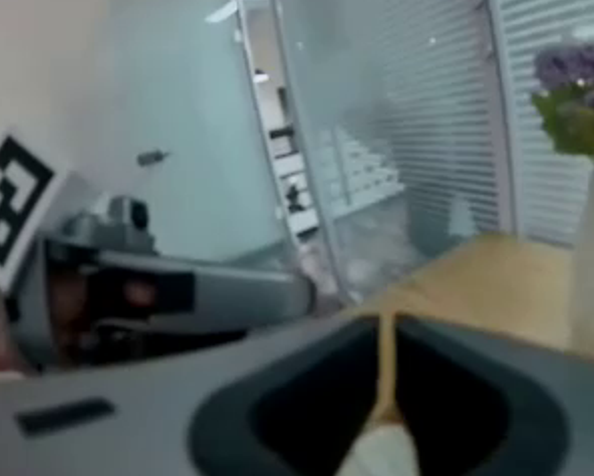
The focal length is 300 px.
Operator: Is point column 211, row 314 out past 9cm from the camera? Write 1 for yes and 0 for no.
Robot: 1
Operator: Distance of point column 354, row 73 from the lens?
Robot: About 81.7cm
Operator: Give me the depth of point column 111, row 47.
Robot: About 166.3cm
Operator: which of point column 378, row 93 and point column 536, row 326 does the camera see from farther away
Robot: Point column 378, row 93
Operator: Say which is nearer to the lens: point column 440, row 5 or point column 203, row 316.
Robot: Point column 203, row 316
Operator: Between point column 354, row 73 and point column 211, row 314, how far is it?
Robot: About 88.3cm
